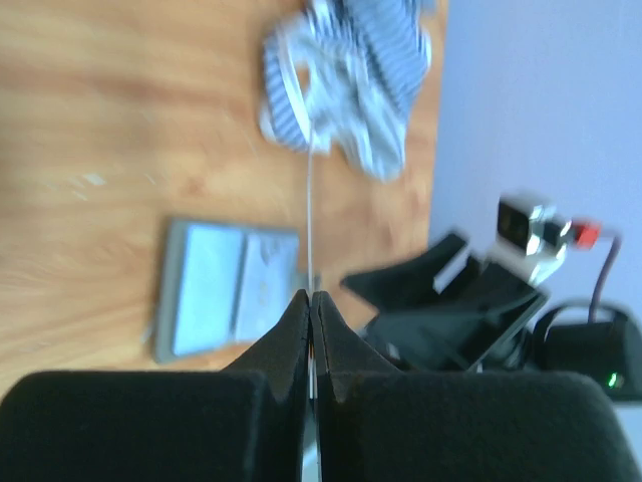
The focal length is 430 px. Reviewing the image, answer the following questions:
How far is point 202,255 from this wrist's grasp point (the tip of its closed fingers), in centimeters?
18.3

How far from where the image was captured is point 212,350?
345 mm

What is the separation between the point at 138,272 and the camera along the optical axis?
11.32 inches

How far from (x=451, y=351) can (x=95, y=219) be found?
0.838 feet

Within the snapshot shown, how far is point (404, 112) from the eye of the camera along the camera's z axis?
467 mm

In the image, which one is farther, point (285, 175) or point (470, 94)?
point (470, 94)

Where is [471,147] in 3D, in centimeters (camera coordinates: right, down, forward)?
(25.9, -16.1, 74.6)

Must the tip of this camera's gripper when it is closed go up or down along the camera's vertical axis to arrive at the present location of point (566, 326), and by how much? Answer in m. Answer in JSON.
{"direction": "down", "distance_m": 0.051}

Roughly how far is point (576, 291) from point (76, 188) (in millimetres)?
712

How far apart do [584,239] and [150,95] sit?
13.16 inches

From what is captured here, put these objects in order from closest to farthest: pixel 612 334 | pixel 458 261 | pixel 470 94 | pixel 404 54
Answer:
pixel 612 334, pixel 458 261, pixel 404 54, pixel 470 94

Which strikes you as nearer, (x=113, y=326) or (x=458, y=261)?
(x=113, y=326)

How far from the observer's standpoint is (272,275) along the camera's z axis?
379mm

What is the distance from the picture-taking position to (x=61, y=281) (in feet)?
0.811

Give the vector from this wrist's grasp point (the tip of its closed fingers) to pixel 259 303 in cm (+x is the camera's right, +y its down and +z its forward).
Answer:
(-5.0, 3.4, 22.1)

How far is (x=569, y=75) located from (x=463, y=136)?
174mm

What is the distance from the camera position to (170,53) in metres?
0.285

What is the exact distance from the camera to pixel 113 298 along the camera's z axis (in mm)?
276

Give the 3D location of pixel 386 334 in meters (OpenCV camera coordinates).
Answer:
(0.045, 0.065, 0.299)

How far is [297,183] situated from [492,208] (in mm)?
456

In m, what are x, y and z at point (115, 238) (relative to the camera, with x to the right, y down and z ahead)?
(-0.129, -0.002, 0.271)

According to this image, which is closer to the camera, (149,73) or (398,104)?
(149,73)

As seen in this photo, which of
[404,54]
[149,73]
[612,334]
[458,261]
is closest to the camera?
[149,73]

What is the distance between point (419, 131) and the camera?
24.95 inches

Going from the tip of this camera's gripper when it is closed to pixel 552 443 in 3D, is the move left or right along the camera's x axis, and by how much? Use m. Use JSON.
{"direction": "right", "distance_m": 0.019}

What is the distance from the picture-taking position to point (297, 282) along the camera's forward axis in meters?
0.421

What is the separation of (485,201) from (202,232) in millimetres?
575
